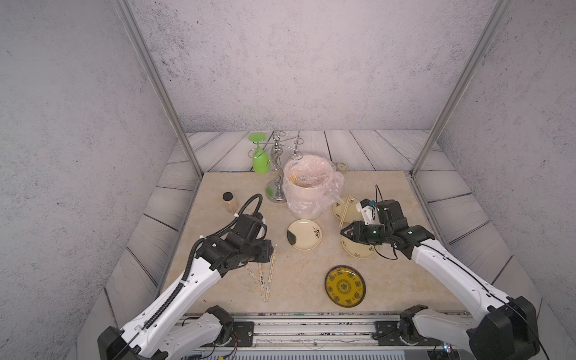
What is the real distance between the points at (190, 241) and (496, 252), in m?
1.161
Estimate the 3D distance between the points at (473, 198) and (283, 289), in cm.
80.0
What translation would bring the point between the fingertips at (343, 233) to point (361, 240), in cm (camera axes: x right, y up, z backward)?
3.5, -0.2, 10.2
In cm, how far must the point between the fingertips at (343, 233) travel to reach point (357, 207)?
10.8
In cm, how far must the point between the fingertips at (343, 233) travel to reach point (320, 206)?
13.9
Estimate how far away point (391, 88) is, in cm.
92.8
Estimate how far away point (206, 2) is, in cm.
71.9
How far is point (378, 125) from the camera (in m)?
1.064
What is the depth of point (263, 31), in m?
0.779
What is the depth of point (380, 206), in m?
0.644
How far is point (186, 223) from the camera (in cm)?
106.7
